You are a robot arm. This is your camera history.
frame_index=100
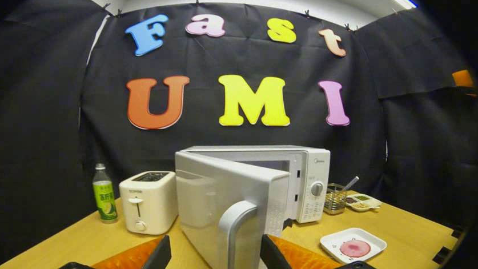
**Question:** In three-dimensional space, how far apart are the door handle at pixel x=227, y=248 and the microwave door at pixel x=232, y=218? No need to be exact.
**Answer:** 37 mm

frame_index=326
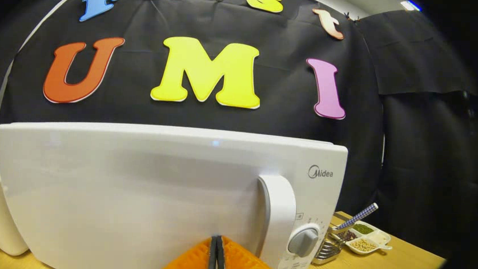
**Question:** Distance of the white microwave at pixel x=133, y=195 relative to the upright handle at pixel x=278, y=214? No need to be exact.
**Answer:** 109 mm

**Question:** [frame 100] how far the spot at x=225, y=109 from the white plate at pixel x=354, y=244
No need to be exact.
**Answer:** 769 mm

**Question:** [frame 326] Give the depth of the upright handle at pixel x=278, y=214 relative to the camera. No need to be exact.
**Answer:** 113 mm

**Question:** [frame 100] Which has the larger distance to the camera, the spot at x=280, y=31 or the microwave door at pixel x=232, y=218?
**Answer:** The spot at x=280, y=31

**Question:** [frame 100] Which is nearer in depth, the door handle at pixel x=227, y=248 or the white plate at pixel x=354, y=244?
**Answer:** The door handle

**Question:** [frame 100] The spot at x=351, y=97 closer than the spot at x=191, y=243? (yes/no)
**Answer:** No

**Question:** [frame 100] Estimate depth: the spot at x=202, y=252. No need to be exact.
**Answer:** 278 mm

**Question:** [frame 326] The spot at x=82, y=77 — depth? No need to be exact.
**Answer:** 419 mm

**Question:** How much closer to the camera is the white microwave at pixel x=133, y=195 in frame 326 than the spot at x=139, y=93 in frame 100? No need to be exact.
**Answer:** 671 mm

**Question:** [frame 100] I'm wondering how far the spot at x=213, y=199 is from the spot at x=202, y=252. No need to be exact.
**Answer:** 167 mm

